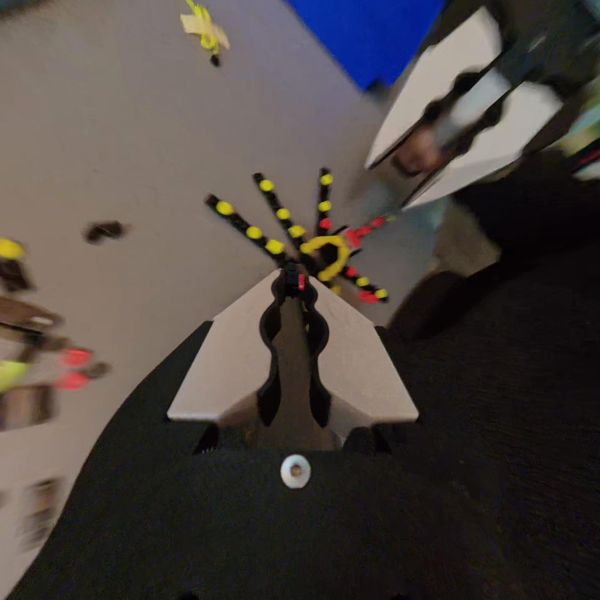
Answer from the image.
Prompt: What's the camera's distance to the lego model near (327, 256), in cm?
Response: 18.8 cm

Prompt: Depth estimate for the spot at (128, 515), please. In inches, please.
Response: 1.7 in

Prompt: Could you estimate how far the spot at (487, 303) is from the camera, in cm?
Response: 21.6 cm

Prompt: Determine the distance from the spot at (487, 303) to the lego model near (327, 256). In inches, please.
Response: 5.8 in

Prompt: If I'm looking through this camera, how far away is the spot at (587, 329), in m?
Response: 0.161 m

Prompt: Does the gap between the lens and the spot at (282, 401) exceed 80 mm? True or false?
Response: True

